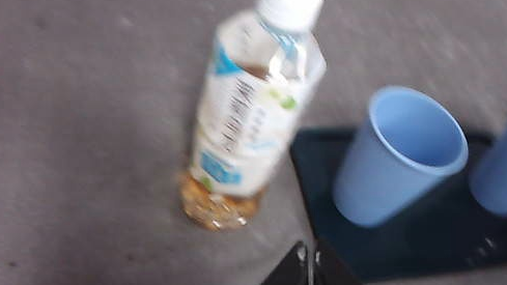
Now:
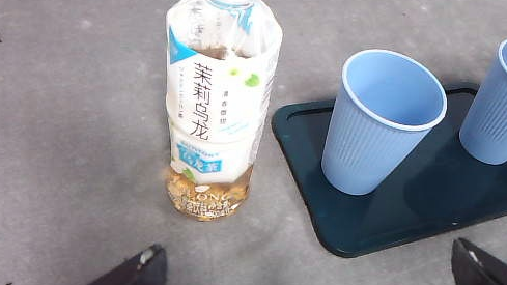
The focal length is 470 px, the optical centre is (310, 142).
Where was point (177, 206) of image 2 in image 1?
[187, 211]
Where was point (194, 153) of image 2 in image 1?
[216, 163]
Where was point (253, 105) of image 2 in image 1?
[285, 126]
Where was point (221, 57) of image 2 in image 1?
[263, 77]
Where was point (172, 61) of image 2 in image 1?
[216, 74]
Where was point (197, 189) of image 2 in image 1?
[210, 197]
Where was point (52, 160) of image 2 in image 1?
[74, 148]
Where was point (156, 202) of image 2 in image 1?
[167, 204]
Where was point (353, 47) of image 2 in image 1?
[377, 81]
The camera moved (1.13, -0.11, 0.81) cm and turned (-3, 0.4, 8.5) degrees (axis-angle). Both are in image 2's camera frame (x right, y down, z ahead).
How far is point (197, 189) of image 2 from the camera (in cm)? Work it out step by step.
Same point in image 1: (210, 197)
Lens distortion: small
Corrected for the turn = (210, 197) rotated by (3, -0.4, -8.5) degrees = (215, 187)
Disparity in x = 215 - 197 = 18 px
Pixels from centre = 215 - 310 = -95 px
Depth = (focal length * move right - pixels from centre * move ahead) / disparity = (470 * 1.13 - (-95) * 0.81) / 18 = (531.1 - (-76.95)) / 18 = 608.05 / 18 = 33.8 cm
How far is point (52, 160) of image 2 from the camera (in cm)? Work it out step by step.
Same point in image 1: (74, 148)
Lens distortion: small
Corrected for the turn = (74, 148) rotated by (3, -0.4, -8.5) degrees = (72, 159)
Disparity in x = 72 - 52 = 20 px
Pixels from centre = 72 - 310 = -238 px
Depth = (focal length * move right - pixels from centre * move ahead) / disparity = (470 * 1.13 - (-238) * 0.81) / 20 = (531.1 - (-192.78)) / 20 = 723.88 / 20 = 36.2 cm
